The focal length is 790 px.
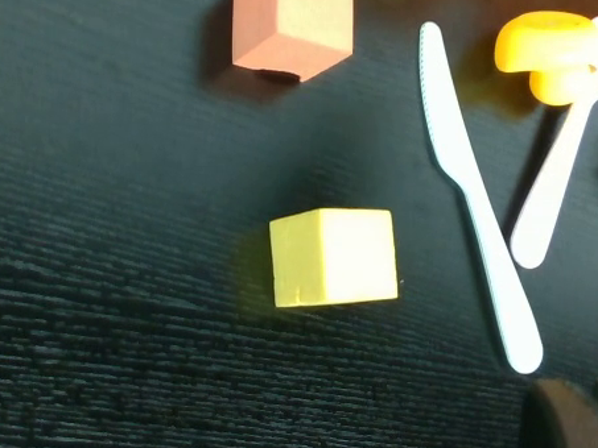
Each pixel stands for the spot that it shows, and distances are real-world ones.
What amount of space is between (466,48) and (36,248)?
26.0 cm

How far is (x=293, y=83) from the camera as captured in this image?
1.198ft

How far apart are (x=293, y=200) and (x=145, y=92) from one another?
8.0cm

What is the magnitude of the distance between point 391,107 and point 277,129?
0.232 ft

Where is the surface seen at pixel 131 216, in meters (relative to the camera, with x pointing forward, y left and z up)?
(0.308, 0.065, 0.003)

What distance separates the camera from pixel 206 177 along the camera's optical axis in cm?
33.0

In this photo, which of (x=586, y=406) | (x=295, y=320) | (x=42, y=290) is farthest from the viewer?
(x=295, y=320)

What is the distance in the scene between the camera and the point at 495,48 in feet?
1.470

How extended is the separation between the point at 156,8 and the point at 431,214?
16.5 cm

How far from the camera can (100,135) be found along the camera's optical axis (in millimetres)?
307

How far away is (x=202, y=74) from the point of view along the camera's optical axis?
0.338 m

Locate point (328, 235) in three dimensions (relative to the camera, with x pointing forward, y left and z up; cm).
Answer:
(31.2, -1.1, -0.4)

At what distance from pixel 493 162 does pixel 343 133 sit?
0.101 metres

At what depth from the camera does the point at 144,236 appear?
31.0 centimetres

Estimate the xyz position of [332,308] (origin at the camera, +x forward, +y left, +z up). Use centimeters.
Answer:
(35.4, -1.5, -3.8)

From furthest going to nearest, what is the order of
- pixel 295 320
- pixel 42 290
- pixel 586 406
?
pixel 295 320 → pixel 42 290 → pixel 586 406

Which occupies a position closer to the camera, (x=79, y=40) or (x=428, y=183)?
(x=79, y=40)

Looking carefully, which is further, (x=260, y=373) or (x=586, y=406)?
(x=260, y=373)

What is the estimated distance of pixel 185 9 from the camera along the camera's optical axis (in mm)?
339

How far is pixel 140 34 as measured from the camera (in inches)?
12.80

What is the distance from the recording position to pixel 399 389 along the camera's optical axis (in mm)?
367

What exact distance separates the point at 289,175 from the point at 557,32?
0.549ft

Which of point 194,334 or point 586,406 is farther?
point 194,334
